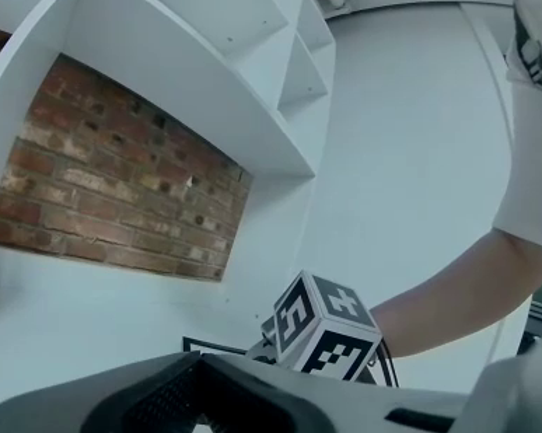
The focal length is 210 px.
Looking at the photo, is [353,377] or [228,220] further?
[228,220]

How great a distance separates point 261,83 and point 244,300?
25.05 inches

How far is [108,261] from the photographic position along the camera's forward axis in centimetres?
44.4

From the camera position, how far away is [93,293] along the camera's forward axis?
33.8cm

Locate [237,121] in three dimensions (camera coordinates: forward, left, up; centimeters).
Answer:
(49.6, 7.2, 23.1)

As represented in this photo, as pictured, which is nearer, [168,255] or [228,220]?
[168,255]

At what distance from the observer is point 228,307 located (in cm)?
69.2

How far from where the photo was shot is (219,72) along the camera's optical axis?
0.348m

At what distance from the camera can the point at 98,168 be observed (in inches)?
16.08

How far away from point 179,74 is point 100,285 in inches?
19.20

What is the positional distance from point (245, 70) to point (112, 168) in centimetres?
44.7

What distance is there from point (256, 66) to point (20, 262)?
719 millimetres

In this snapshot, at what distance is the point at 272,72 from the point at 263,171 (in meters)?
0.340

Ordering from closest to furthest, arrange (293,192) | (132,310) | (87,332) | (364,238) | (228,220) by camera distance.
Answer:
(87,332)
(132,310)
(364,238)
(293,192)
(228,220)

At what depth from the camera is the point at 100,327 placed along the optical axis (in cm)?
25.6

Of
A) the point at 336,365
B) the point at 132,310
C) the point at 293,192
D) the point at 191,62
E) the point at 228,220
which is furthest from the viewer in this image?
the point at 228,220

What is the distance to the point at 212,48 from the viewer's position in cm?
30.4

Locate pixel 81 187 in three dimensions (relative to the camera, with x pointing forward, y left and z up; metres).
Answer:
(0.375, 0.438, 0.087)

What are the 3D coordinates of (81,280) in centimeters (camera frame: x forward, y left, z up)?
(31.9, 39.7, -13.3)

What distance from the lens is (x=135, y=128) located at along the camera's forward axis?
48.2 centimetres

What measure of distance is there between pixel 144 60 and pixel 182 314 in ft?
1.941

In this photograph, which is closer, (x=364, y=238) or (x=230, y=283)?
(x=364, y=238)

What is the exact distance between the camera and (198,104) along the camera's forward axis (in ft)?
1.470
